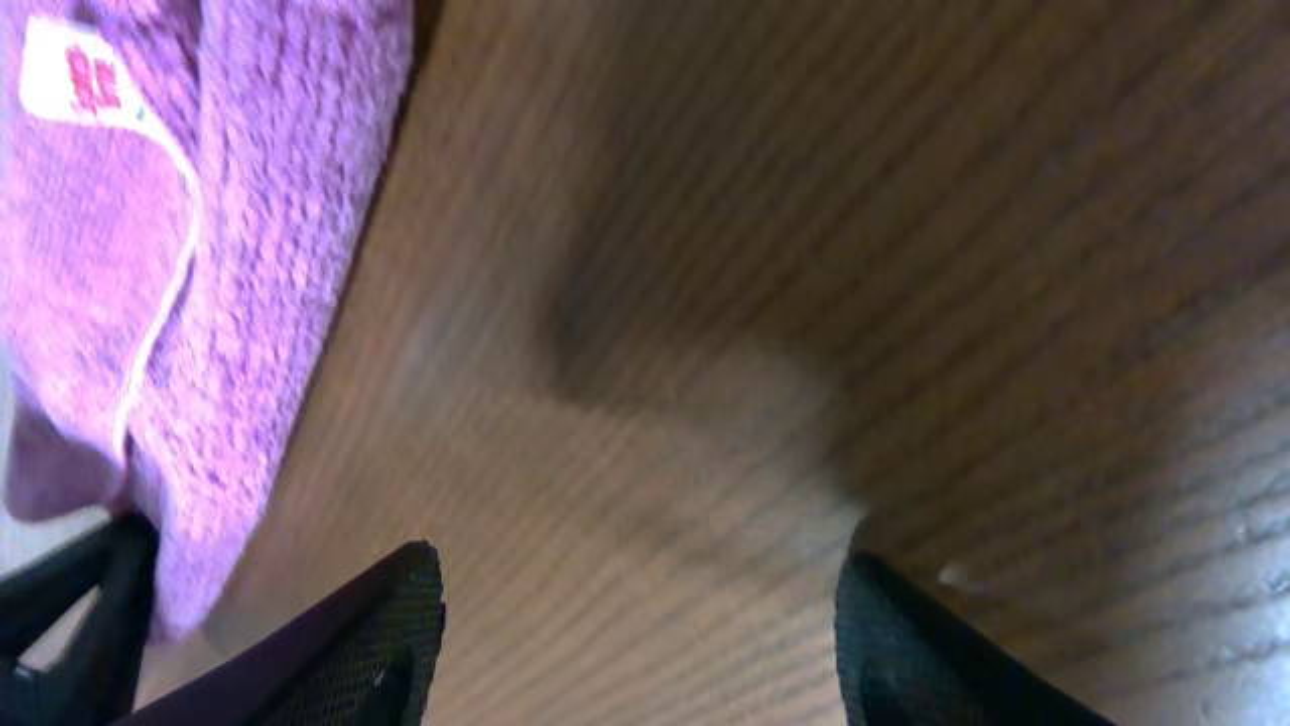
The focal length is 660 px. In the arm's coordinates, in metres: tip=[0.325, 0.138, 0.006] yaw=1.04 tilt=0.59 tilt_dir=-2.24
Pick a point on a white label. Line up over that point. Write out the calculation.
White label: at (77, 89)
Spot straight below the gripper: (701, 536)
Error right in the picture ≈ -0.128 m
Error up in the picture ≈ 0.071 m
Picture right, in the arm's axes = (cos(yaw), sin(yaw)) = (cos(1.04), sin(1.04)) = (0.506, 0.862)
Picture up, in the arm's axes = (-sin(yaw), cos(yaw)) = (-0.862, 0.506)
Move = error right × picture right + error up × picture up = -0.128 × (0.506, 0.862) + 0.071 × (-0.862, 0.506) = (-0.126, -0.074) m
Target = tip + move = (0.325, 0.138) + (-0.126, -0.074) = (0.199, 0.064) m
Length of the move = √((-0.126)² + (-0.074)²) = 0.146 m
Lined up before moving (within 0.02 m)? 0.146 ≥ 0.02, so no
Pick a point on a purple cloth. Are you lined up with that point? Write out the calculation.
Purple cloth: at (271, 77)
Spot straight below the gripper: (701, 536)
Error right in the picture ≈ -0.070 m
Error up in the picture ≈ 0.072 m
Picture right, in the arm's axes = (cos(yaw), sin(yaw)) = (cos(1.04), sin(1.04)) = (0.506, 0.862)
Picture up, in the arm's axes = (-sin(yaw), cos(yaw)) = (-0.862, 0.506)
Move = error right × picture right + error up × picture up = -0.070 × (0.506, 0.862) + 0.072 × (-0.862, 0.506) = (-0.097, -0.024) m
Target = tip + move = (0.325, 0.138) + (-0.097, -0.024) = (0.228, 0.114) m
Length of the move = √((-0.097)² + (-0.024)²) = 0.100 m
Lined up (within 0.02 m)? 0.100 ≥ 0.02, so no
